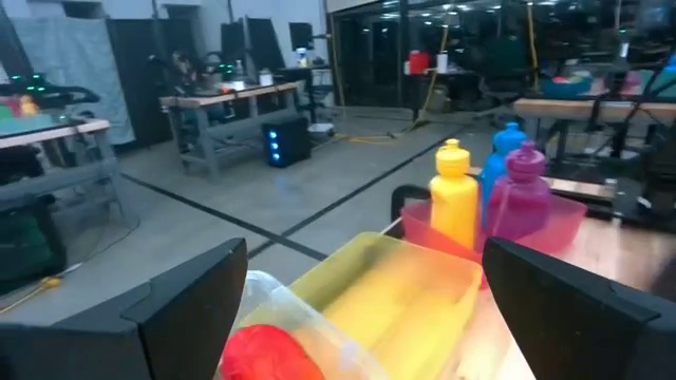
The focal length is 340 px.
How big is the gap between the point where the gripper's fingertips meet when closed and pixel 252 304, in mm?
217

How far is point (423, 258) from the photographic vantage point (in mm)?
484

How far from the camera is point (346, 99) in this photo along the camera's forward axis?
215.75 inches

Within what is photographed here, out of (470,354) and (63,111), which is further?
(63,111)

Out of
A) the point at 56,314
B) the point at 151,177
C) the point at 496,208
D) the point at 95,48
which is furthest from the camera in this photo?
the point at 95,48

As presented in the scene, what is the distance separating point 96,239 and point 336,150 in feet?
8.33

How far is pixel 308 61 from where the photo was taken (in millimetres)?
4281

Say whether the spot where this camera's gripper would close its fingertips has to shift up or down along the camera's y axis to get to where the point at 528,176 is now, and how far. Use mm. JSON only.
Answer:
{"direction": "up", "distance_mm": 42}

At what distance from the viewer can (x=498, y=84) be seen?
11.673ft

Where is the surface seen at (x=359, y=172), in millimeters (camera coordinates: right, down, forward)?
(191, -204, 3385)

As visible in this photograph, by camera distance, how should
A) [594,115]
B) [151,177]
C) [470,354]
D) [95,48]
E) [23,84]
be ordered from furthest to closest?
1. [95,48]
2. [151,177]
3. [23,84]
4. [594,115]
5. [470,354]

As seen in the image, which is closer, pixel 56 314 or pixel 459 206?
pixel 459 206

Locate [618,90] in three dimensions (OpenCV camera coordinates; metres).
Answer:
(1.316, -0.488, 1.600)

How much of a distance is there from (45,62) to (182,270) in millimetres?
5316

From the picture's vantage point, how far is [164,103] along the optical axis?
135.52 inches

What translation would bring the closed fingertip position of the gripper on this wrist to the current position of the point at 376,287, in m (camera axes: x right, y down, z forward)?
(0.044, 0.121, 0.398)

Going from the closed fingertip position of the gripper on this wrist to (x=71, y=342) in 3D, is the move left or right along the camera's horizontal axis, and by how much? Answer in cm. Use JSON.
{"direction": "left", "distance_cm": 4.5}

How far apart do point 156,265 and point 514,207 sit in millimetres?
2200

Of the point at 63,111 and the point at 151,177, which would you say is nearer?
the point at 63,111

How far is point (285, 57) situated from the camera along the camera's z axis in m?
4.28

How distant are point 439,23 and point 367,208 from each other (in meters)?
2.86

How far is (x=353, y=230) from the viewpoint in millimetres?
2363

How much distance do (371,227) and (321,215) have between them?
419 mm

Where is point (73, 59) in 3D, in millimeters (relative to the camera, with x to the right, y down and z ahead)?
(-3227, -1617, 4089)

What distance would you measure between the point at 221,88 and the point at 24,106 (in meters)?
1.58

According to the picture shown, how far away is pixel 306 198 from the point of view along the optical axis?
2919 millimetres

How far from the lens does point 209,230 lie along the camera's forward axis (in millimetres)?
2512
